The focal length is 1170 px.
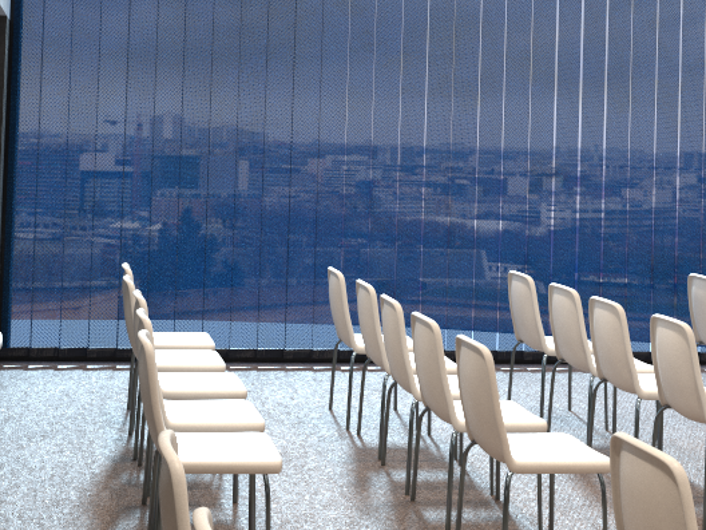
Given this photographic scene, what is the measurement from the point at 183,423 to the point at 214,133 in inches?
154

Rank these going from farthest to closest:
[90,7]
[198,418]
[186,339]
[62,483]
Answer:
[90,7] → [186,339] → [62,483] → [198,418]

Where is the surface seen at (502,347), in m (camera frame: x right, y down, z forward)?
(1.12, 0.60, 9.17)

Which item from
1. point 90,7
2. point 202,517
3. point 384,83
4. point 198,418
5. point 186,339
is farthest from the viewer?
point 384,83

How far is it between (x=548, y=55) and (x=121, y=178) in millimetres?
3403

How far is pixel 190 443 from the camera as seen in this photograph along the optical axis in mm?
4665

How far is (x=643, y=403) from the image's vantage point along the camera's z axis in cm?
812

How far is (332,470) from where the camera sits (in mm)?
6114

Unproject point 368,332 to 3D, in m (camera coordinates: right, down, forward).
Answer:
(0.08, 0.35, 6.45)

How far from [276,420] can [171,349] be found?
800 millimetres

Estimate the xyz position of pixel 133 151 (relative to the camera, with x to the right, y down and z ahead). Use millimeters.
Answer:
(-1592, -812, 8382)

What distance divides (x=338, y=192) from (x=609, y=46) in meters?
2.40

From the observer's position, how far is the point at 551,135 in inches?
359

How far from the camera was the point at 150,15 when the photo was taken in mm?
8313

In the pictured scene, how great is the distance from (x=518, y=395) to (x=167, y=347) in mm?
2620

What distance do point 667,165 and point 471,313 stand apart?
1948 mm

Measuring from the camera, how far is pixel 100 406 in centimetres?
722

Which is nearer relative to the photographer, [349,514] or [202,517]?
[202,517]

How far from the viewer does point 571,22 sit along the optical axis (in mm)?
9052

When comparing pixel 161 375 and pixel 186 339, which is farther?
pixel 186 339

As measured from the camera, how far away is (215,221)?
338 inches

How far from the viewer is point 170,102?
8417 millimetres

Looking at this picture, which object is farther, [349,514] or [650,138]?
[650,138]
